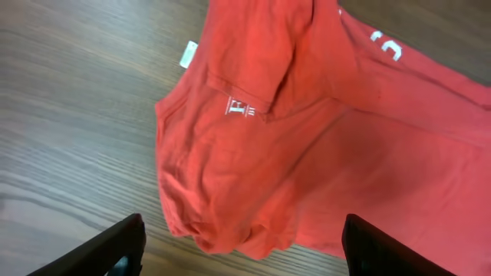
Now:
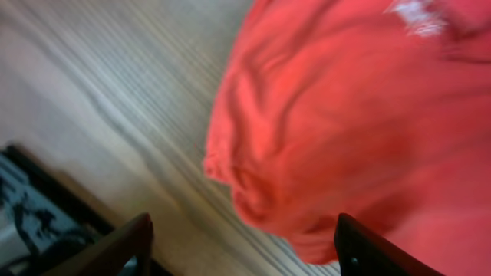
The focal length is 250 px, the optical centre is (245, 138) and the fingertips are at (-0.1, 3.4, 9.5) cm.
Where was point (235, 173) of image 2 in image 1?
[188, 227]
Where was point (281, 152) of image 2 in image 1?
[210, 202]
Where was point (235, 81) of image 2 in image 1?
[164, 179]
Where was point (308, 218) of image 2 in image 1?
[243, 232]
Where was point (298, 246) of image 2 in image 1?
[247, 251]
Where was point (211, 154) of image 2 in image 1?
[169, 222]
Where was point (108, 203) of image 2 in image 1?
out of view
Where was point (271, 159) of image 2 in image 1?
[206, 208]
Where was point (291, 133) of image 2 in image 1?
[210, 190]
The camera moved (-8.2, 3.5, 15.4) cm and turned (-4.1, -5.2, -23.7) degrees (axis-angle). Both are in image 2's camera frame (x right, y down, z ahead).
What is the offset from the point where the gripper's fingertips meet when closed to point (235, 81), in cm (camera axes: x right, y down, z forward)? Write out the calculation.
Match in image 1: (164, 179)
Lens distortion: small
Corrected for the turn = (164, 179) rotated by (4.1, 5.2, 23.7) degrees = (182, 130)
Parallax in x = 182 − 235 = -53 px
Pixels from centre = 182 − 245 = -63 px
Depth = (focal length × move right − pixels from centre × move ahead) ÷ parallax = (250 × (-8.2) − (-63) × 15.4) ÷ (-53) = (-2050 − (-970.2)) ÷ (-53) = -1079.8 ÷ (-53) = 20.4 cm
Right of the camera = (x − centre x) × depth ÷ focal length = (235 − 245) × 20.4 ÷ 250 = -0.8 cm
Down from the camera = (y − centre y) × depth ÷ focal length = (81 − 138) × 20.4 ÷ 250 = -4.7 cm
From the fingertips = (right, down, depth) − fingertips = (-0.8, -4.7, 20.4) − (-0.1, 3.4, 9.5) = (-0.7, -8.1, 10.9) cm
Between the fingers? no
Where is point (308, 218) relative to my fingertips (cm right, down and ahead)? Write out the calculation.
Match in image 1: (243, 232)
Lens distortion: small
Corrected for the turn = (243, 232) rotated by (4.1, 5.2, 23.7) degrees = (232, 208)
Parallax in x = 232 − 308 = -76 px
Pixels from centre = 232 − 245 = -13 px
Depth = (focal length × move right − pixels from centre × move ahead) ÷ parallax = (250 × (-8.2) − (-13) × 15.4) ÷ (-76) = (-2050 − (-200.2)) ÷ (-76) = -1849.8 ÷ (-76) = 24.3 cm
Right of the camera = (x − centre x) × depth ÷ focal length = (308 − 245) × 24.3 ÷ 250 = 6.1 cm
Down from the camera = (y − centre y) × depth ÷ focal length = (218 − 138) × 24.3 ÷ 250 = 7.8 cm
From the fingertips = (right, down, depth) − fingertips = (6.1, 7.8, 24.3) − (-0.1, 3.4, 9.5) = (6.2, 4.4, 14.8) cm
Between the fingers? no
